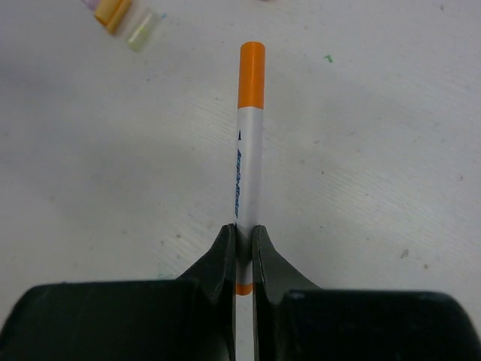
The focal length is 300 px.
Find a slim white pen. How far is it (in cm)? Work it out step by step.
Position in the image: (249, 103)
Endpoints: (243, 295), (252, 42)
Apparent span = sqrt((252 - 243)**2 + (295 - 42)**2) = 253 px
Physical span ~ 11.7 cm
Distance from the camera = focal length * physical span / apparent span = 300 * 11.7 / 253 = 13.9 cm
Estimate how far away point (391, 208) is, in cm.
21.0
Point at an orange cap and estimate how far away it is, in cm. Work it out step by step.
Position in the image: (252, 50)
Endpoints: (250, 106), (252, 41)
Apparent span = sqrt((252 - 250)**2 + (106 - 41)**2) = 65 px
Physical span ~ 3.0 cm
Distance from the camera = focal length * physical span / apparent span = 300 * 3.0 / 65 = 13.8 cm
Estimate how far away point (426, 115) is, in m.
0.213
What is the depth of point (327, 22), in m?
0.238
